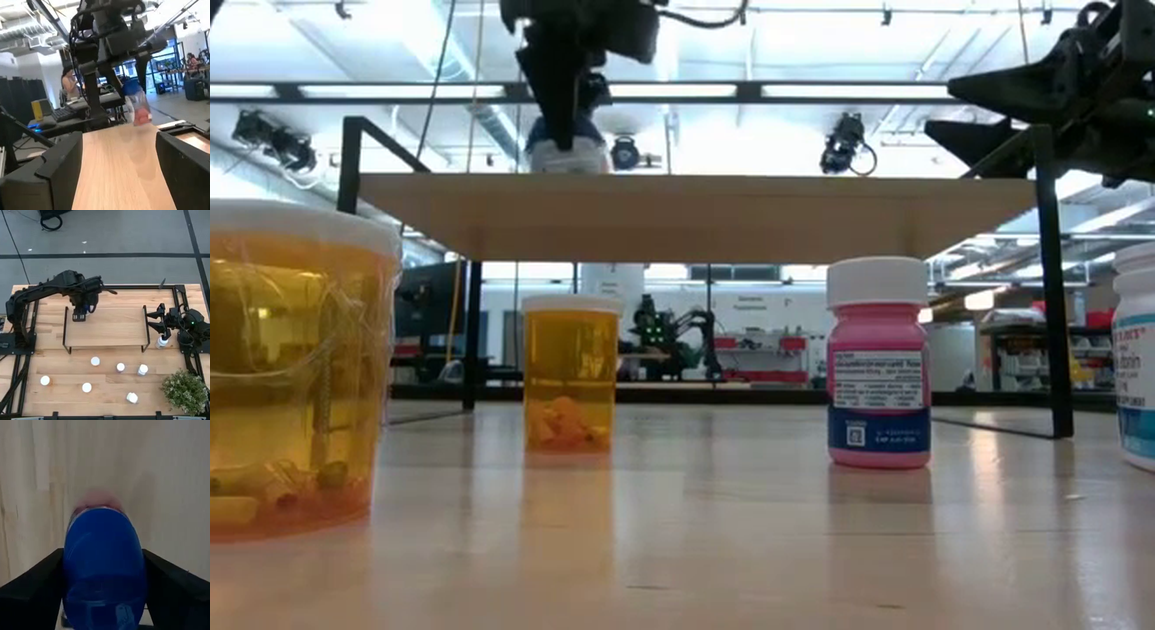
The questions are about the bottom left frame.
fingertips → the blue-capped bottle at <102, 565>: 2.9 cm
